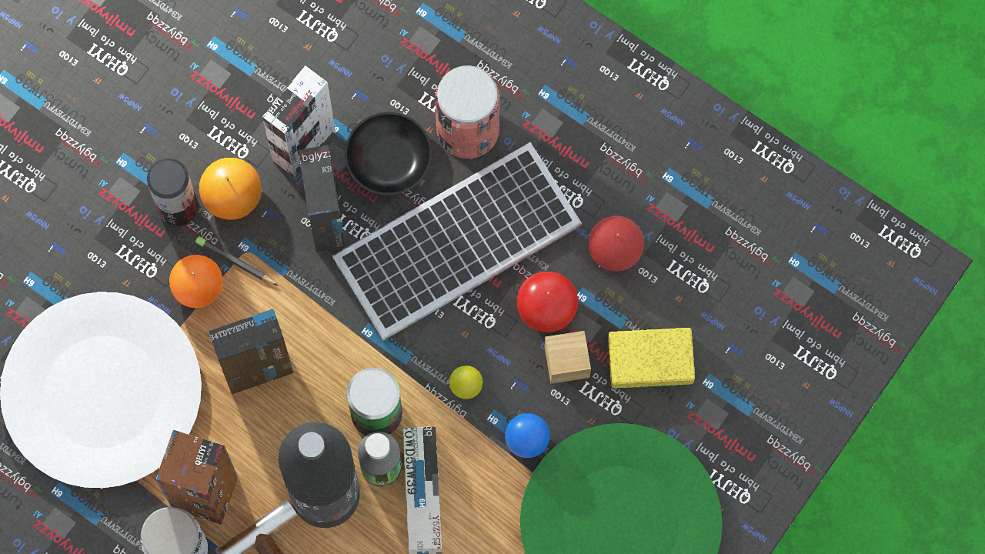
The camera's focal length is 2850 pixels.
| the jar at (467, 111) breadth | 0.08 m |
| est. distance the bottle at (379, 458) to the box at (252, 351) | 0.21 m |
